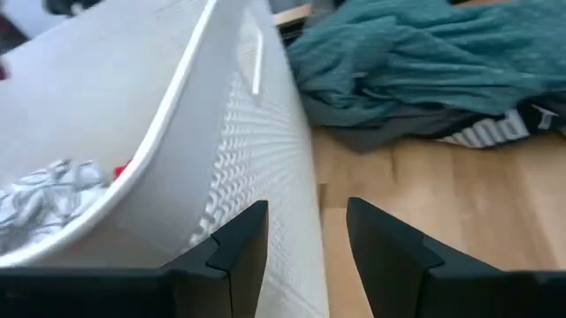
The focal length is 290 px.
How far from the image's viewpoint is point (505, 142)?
25.2cm

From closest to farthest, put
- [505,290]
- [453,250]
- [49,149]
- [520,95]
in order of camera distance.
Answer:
[505,290] → [453,250] → [520,95] → [49,149]

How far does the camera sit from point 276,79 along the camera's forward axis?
0.24 metres

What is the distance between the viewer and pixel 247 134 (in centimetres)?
14.8

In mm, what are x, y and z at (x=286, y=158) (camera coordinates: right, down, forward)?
(1, -2, 205)

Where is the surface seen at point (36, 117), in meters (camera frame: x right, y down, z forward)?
(-0.287, -0.051, 0.327)

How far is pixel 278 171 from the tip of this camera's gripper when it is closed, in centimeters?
7.3

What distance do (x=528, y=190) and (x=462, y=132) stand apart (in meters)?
0.07

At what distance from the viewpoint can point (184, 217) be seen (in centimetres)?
9.3

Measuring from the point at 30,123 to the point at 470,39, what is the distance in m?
0.46

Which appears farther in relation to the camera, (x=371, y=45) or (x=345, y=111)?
(x=345, y=111)

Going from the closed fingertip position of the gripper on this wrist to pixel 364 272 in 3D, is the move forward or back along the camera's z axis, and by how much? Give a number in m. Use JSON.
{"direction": "back", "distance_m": 0.020}

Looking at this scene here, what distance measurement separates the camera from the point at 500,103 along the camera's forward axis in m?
0.23

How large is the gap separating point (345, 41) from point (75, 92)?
11.92 inches

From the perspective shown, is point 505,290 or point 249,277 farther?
point 249,277

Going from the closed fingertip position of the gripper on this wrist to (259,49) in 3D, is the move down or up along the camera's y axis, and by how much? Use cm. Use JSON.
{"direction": "up", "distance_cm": 9.9}

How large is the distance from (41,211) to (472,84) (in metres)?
0.44

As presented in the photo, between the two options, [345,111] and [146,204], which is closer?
[146,204]

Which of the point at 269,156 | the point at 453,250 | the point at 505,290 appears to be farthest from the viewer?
the point at 269,156

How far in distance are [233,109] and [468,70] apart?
8.04 inches

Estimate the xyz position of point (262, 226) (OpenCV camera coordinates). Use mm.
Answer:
(-7, 19, 84)

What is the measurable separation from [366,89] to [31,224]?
37.2cm

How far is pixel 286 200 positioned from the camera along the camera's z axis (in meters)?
0.18

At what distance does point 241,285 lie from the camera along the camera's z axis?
2.49 inches

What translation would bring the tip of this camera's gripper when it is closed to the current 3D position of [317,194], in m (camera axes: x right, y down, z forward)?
(0.025, 0.017, 0.200)

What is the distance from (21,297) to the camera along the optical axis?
3.4 centimetres

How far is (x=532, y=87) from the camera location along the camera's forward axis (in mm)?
215
